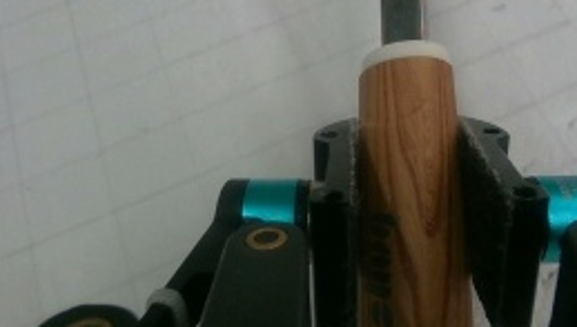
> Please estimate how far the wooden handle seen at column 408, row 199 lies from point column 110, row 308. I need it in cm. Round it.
5 cm
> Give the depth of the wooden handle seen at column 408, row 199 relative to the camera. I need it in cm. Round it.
The depth is 8 cm.
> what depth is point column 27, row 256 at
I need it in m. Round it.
I'd say 0.14 m.
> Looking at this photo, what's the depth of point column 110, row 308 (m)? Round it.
0.06 m from the camera.
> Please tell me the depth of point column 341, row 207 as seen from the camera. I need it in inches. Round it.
3 in from the camera.
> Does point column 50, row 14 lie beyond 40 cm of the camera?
No.
